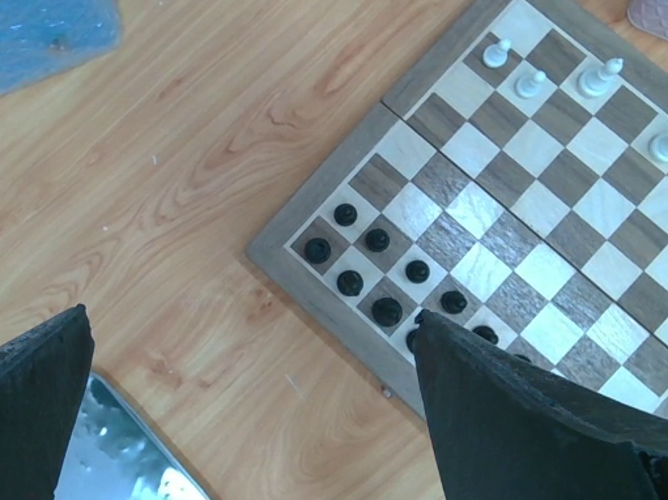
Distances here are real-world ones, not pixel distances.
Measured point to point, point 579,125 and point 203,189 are 26.8 centimetres apart.
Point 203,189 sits 41.9 centimetres from the camera.
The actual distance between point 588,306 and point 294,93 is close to 25.4 centimetres.
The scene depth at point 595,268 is 40.2 centimetres.
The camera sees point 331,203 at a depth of 39.8 centimetres.
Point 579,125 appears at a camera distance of 41.2 centimetres.
